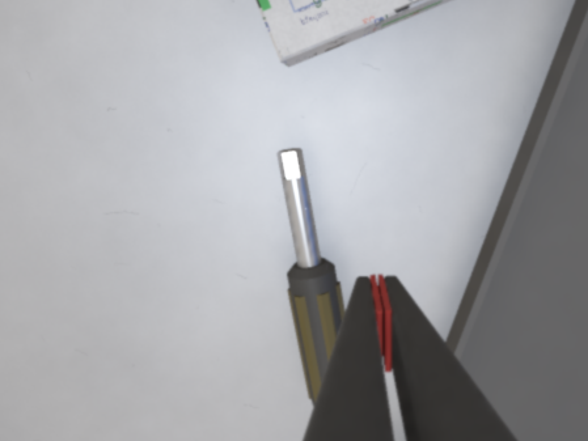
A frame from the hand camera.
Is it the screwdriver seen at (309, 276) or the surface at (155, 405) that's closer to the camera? the screwdriver seen at (309, 276)
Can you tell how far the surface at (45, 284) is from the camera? approximately 0.217 metres
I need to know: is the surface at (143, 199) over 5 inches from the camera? yes
